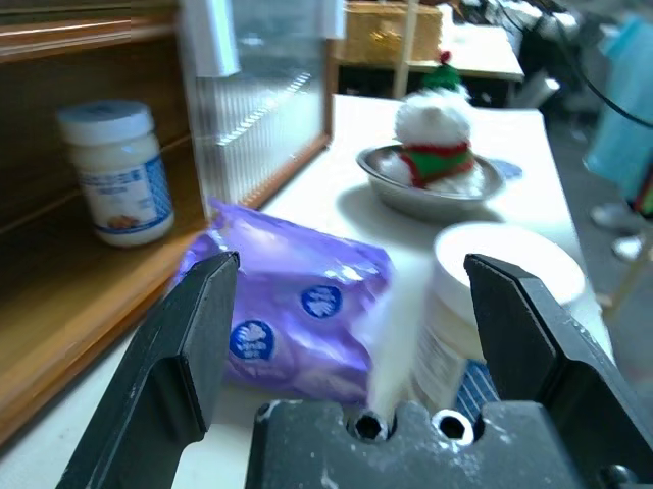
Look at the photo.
Prompt: To approach the jar, should a gripper at the image's centre head left or right in the picture?
Options: right | left
Response: left

Prompt: Suppose the jar gets flicked horizontally so it leaves the picture as soon as possible. Does it go right or left?
Options: left | right
Response: left

